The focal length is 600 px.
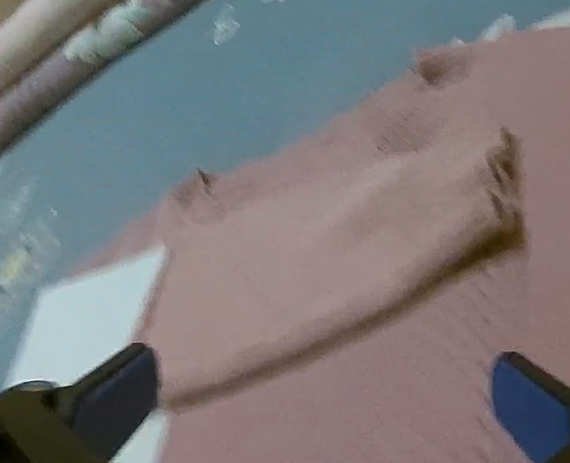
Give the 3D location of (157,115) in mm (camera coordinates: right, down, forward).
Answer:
(-135, -121, 626)

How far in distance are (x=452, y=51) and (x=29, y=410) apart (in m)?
0.294

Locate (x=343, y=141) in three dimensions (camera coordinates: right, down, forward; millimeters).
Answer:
(34, -52, 350)

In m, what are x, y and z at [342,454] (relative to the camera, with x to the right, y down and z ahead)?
(0.020, 0.082, 0.213)

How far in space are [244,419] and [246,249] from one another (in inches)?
4.14

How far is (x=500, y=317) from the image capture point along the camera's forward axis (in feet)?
0.676

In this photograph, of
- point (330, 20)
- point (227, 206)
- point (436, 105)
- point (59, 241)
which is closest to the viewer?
point (436, 105)

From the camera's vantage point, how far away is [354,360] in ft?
0.788

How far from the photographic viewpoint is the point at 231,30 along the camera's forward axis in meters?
0.662

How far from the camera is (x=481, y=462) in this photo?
17.5 centimetres

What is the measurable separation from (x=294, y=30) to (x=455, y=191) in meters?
0.331

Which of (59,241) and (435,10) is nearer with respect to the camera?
(435,10)

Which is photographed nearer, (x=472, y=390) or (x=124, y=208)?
(x=472, y=390)

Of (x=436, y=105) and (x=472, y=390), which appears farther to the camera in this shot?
(x=436, y=105)

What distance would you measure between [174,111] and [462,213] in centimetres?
41.3

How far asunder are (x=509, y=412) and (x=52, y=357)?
34.4 centimetres

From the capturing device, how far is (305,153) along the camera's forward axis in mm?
372

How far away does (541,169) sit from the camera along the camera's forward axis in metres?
0.231

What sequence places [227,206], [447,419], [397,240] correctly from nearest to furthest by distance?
[447,419], [397,240], [227,206]

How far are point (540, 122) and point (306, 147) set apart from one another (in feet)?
0.538

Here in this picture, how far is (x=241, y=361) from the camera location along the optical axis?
0.276m

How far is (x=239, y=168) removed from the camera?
419mm

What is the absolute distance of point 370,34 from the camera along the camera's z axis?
0.431 meters
